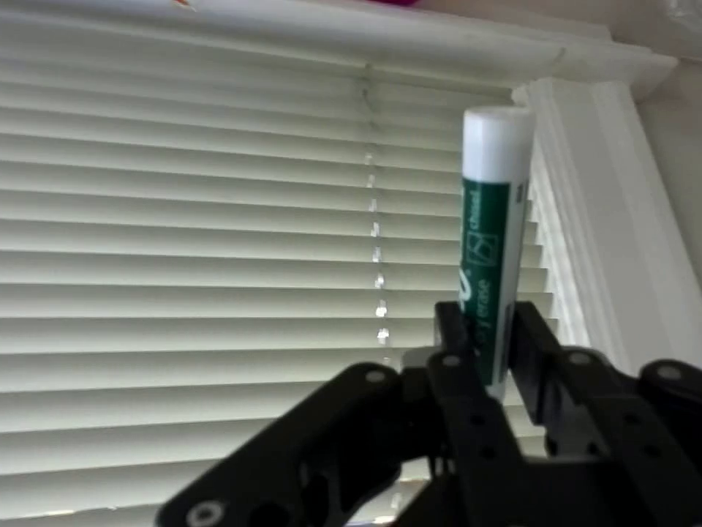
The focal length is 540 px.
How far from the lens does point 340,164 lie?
380mm

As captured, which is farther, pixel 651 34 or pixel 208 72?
pixel 651 34

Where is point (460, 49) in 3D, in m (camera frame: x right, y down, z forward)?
(0.086, -0.169, 0.418)

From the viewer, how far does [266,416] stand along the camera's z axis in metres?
0.312

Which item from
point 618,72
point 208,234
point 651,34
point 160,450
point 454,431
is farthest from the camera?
point 651,34

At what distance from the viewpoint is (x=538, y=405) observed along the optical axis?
0.133 metres

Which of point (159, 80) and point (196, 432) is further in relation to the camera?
point (159, 80)

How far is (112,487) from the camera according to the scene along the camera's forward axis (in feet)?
0.936

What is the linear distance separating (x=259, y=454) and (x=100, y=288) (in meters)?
0.257

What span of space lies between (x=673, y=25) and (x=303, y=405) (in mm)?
542

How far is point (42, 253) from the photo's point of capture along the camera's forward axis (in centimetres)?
31.9

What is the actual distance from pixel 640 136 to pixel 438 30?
0.645ft

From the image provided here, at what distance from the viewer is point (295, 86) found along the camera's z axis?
1.299 feet

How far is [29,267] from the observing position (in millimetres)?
316

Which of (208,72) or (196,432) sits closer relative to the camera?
(196,432)

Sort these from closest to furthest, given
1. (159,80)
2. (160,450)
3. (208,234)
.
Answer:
(160,450) → (208,234) → (159,80)

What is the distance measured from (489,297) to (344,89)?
293mm

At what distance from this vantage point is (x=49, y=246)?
1.056ft

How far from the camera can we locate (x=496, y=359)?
6.24 inches

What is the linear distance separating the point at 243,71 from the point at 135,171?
0.355ft

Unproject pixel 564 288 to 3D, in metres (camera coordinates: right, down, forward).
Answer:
(0.155, 0.018, 0.378)

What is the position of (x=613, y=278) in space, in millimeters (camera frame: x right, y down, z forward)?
(192, 11, 380)

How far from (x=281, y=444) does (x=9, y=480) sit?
0.817 feet
